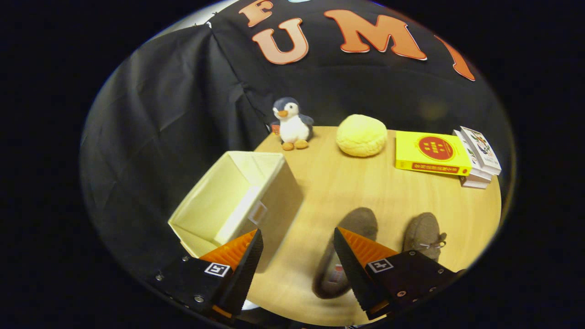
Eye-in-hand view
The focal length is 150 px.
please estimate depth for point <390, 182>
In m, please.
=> About 0.346 meters.
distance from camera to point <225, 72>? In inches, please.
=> About 26.3 inches.
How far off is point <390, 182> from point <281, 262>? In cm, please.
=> About 35.5 centimeters.
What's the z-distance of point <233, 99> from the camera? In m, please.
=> About 0.788 meters.
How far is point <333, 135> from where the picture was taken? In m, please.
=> About 0.588 meters.
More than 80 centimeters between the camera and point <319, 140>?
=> No.
